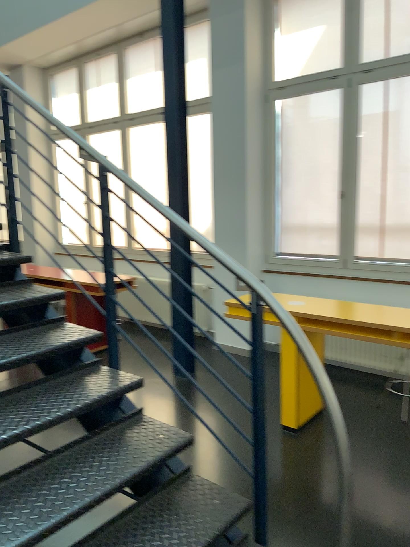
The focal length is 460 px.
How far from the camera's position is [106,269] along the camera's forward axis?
7.30 feet

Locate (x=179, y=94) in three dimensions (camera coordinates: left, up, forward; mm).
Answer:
(220, 1541, 4047)

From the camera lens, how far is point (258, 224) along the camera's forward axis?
4.84 m

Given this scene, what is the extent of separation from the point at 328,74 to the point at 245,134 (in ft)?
3.12

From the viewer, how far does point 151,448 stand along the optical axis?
5.87 feet

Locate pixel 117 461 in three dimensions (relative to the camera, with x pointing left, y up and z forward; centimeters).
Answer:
(32, -72, 169)

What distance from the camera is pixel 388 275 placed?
418cm

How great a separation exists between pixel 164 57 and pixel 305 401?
310 centimetres

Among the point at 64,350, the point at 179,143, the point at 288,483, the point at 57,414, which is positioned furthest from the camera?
the point at 179,143

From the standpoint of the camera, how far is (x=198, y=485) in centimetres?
184

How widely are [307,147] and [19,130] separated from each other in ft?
9.64

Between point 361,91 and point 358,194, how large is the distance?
93 centimetres

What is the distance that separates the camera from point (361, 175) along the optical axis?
432cm

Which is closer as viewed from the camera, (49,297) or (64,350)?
(64,350)

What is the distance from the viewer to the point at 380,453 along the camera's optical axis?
9.74ft

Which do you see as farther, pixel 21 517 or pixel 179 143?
pixel 179 143

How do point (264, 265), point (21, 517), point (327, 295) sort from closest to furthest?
point (21, 517) < point (327, 295) < point (264, 265)

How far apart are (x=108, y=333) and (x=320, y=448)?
1.70 meters

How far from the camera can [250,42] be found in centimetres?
446

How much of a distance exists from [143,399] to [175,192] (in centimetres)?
182

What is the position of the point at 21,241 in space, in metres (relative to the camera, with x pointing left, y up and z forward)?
(1.12, 0.16, 2.78)

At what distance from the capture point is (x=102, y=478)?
159 centimetres

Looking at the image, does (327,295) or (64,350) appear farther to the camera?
(327,295)
